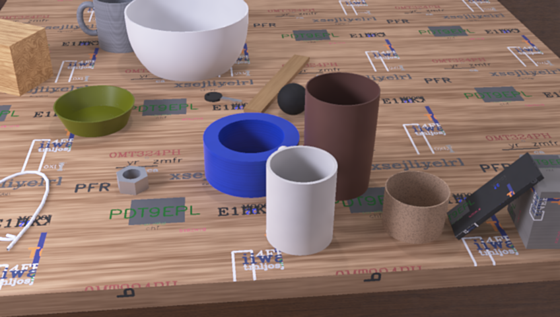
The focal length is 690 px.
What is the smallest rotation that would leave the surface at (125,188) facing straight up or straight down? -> 90 degrees
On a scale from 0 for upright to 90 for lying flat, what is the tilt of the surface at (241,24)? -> 1 degree
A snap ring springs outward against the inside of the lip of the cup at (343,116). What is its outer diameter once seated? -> 3 inches
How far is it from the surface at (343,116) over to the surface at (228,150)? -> 5 inches
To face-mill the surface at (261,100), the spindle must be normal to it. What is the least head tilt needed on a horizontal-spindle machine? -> 90 degrees
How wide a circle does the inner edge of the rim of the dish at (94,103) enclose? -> 4 inches
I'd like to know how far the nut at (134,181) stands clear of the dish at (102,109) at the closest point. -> 4 inches
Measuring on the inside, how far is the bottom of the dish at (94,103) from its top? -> 1 inch
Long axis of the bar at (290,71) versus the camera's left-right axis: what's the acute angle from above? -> 68 degrees
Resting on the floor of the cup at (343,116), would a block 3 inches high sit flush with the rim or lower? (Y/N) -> Y
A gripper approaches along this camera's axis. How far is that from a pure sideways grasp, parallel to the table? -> 33 degrees
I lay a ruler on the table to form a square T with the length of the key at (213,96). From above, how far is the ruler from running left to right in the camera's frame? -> 61 degrees
